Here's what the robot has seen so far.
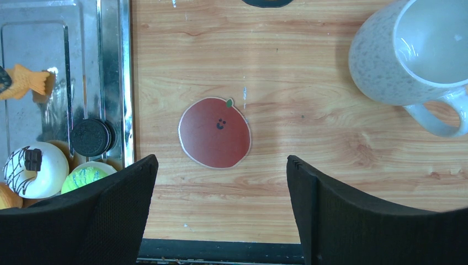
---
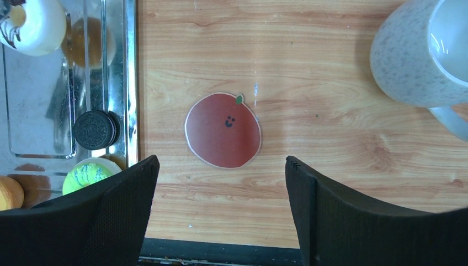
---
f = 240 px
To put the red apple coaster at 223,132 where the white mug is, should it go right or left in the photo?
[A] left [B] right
B
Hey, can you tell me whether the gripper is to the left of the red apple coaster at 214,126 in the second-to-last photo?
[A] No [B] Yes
A
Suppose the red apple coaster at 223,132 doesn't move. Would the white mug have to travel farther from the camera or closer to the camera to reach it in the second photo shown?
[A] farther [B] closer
A
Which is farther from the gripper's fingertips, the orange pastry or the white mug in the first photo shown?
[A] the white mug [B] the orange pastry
B
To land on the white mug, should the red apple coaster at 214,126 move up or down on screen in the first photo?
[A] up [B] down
A
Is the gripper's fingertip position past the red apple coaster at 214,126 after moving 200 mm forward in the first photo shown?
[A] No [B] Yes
B
